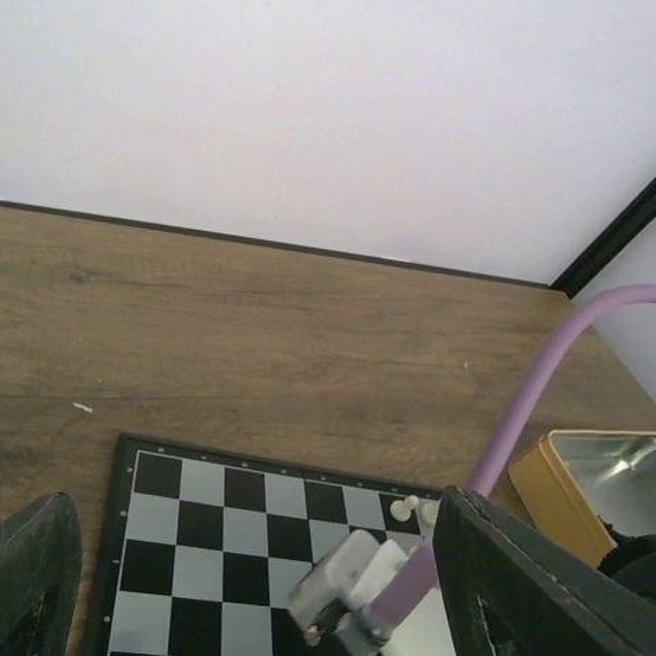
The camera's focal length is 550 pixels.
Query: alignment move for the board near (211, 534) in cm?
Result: Left: 3.0 cm; down: 20.4 cm
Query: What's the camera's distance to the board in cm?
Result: 36.0 cm
